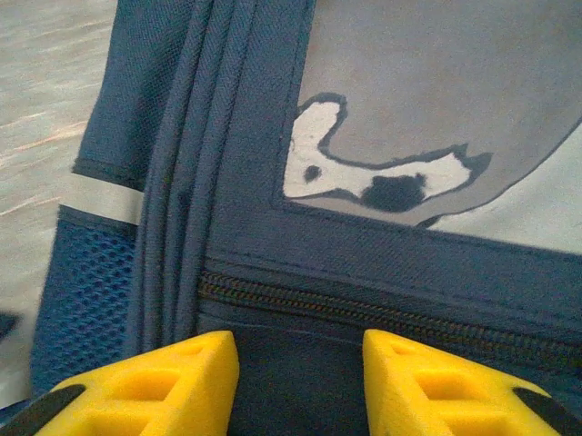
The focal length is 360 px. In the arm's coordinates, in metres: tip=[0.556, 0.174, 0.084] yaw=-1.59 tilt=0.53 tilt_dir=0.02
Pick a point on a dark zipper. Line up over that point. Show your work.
Dark zipper: pixel (552, 356)
Spot straight below the gripper: (297, 335)
Offset right in the image ≈ 0.071 m
Offset up in the image ≈ -0.004 m
Image right, in the arm's axes = (cos(yaw), sin(yaw)) = (cos(-1.59), sin(-1.59)) = (-0.019, -1.000)
Image up, in the arm's axes = (-sin(yaw), cos(yaw)) = (1.000, -0.019)
Move = offset right × image right + offset up × image up = 0.071 × (-0.019, -1.000) + (-0.004) × (1.000, -0.019) = (-0.005, -0.071) m
New position = tip + move = (0.556, 0.174) + (-0.005, -0.071) = (0.551, 0.103) m
Distance to move = √((-0.005)² + (-0.071)²) = 0.071 m
Lined up before the move (within 0.02 m)? 0.071 ≥ 0.02, so no
